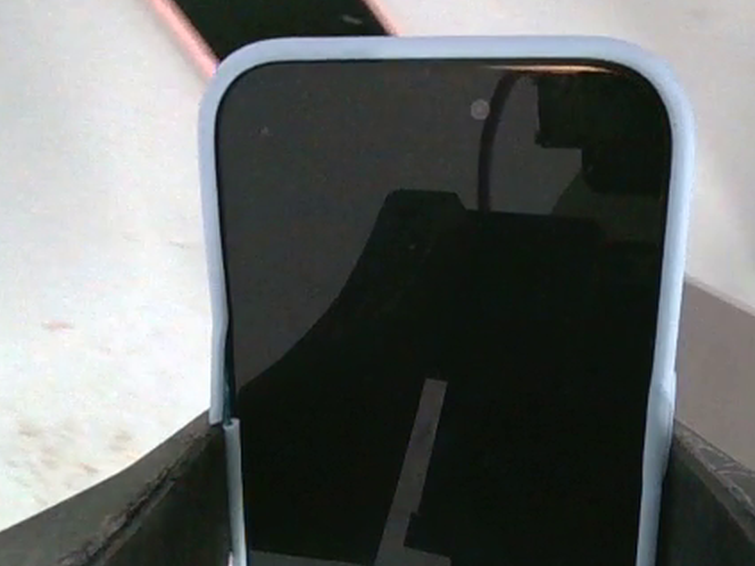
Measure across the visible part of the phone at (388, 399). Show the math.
Physical span ~ 7.1 cm
Opposite edges: (213, 399), (672, 399)
Apparent span = 672 - 213 = 459 px
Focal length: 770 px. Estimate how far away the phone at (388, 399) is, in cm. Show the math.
Distance from the camera = focal length * physical span / apparent span = 770 * 7.1 / 459 = 11.9 cm
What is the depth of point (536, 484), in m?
0.116
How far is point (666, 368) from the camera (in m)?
0.110
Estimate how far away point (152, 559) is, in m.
0.093
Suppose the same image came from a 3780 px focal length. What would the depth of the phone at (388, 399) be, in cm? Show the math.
Distance from the camera = focal length * physical span / apparent span = 3780 * 7.1 / 459 = 58.5 cm
